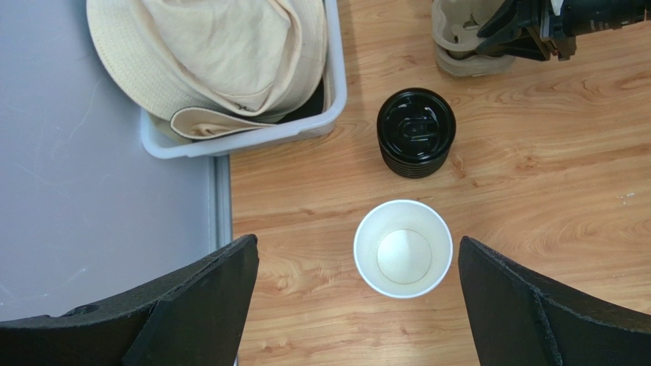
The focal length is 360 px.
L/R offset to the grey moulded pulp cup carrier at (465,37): Right: 14 cm
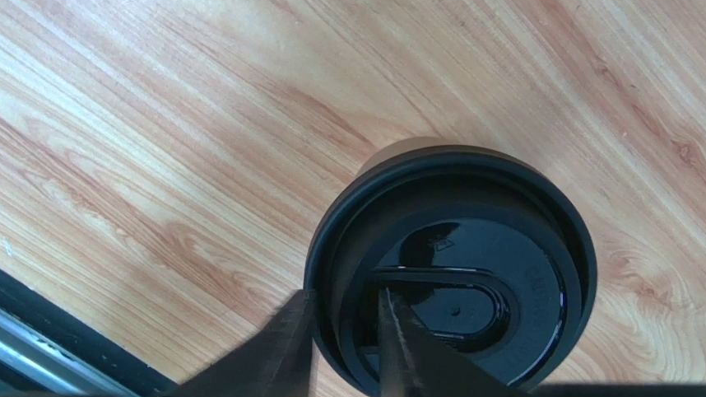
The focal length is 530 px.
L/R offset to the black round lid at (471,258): Right: 3 cm
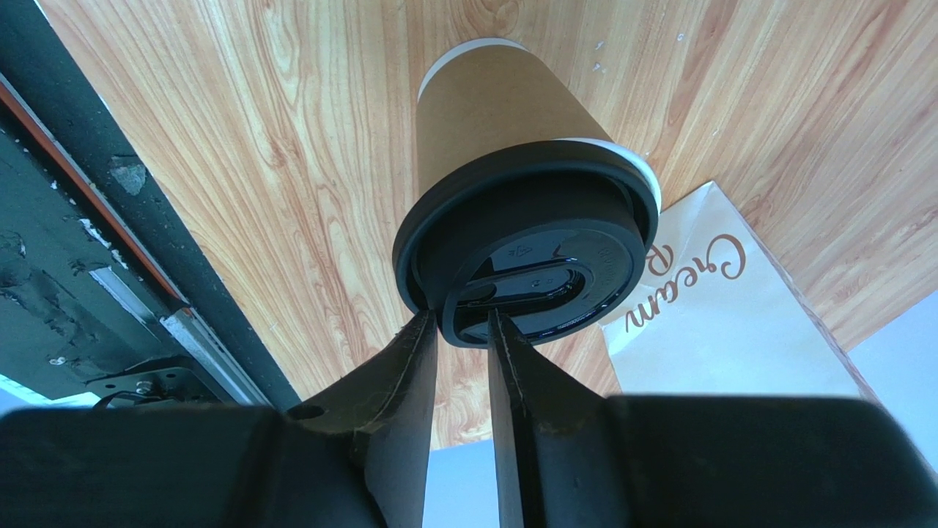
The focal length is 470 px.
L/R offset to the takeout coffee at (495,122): Right: 1 cm
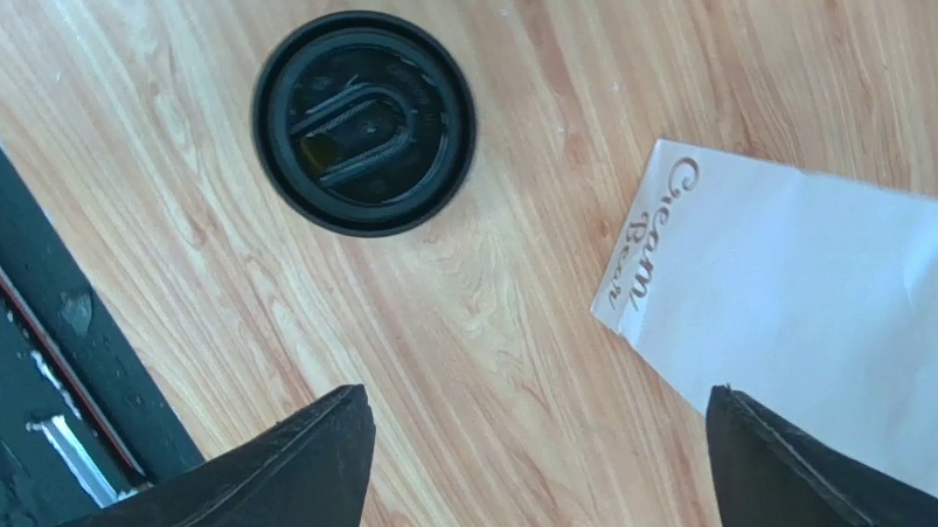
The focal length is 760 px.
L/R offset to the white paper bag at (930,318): Right: 12 cm
